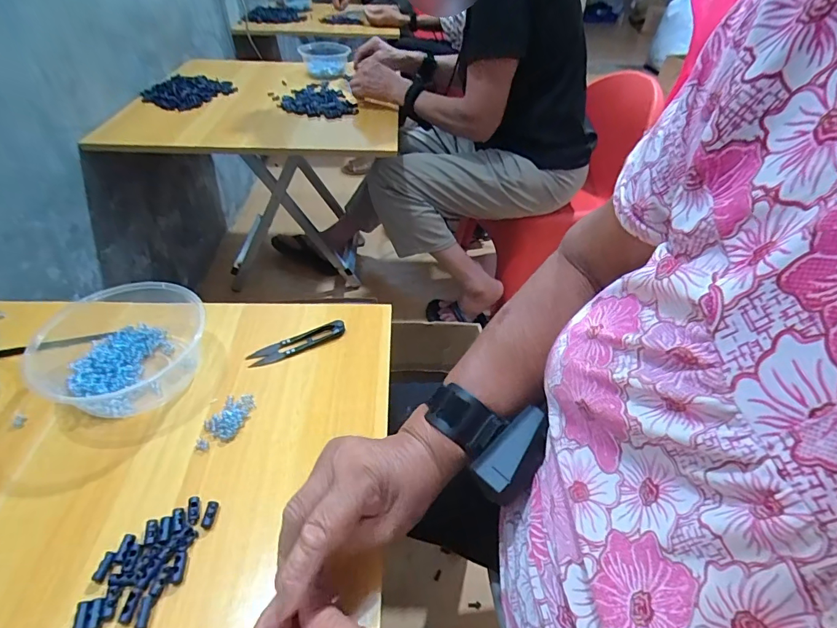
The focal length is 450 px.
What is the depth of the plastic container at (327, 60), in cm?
117.1
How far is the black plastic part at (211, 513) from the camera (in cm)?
34.0
